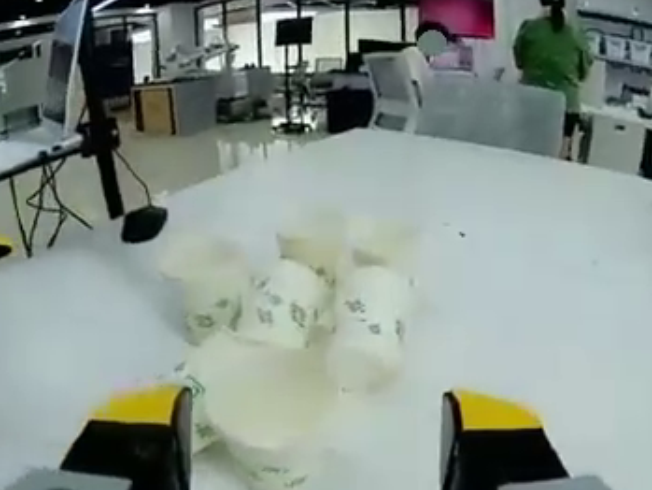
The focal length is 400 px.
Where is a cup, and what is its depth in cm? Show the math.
Location: (288, 300)
Endpoints: (253, 291), (316, 323)
Size in pixels = √((316 - 253)² + (323 - 291)²) = 71 px
Physical size ≈ 5.9 cm
Depth = focal length · physical size / size in pixels = 400 · 5.9 / 71 = 33.2 cm
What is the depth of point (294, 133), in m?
4.949
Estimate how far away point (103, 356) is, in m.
0.319
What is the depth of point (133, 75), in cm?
544.3
